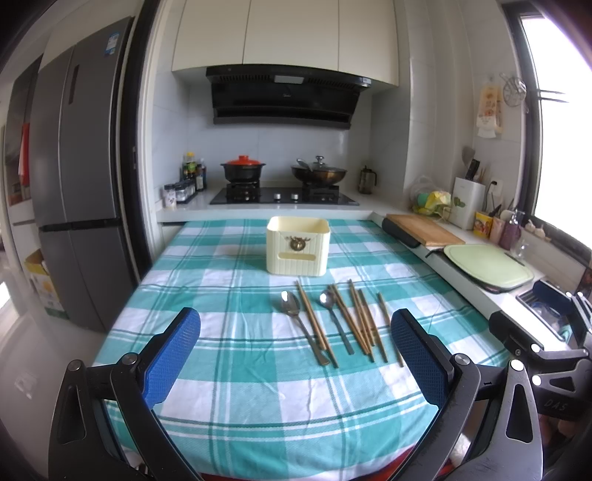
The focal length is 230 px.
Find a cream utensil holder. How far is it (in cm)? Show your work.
Location: (296, 241)
Opposite edges: (266, 244), (328, 248)
Size in pixels = sqrt((328 - 266)^2 + (248 - 244)^2) = 62 px
Physical size ≈ 15.8 cm
Distance = focal length * physical size / size in pixels = 230 * 15.8 / 62 = 58.6 cm
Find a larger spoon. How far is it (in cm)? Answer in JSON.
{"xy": [291, 306], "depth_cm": 47.1}
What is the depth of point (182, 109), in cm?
108.9
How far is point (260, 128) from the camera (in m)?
1.353
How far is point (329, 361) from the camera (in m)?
0.347
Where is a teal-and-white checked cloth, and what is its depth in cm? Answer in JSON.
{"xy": [251, 406], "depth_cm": 26.2}
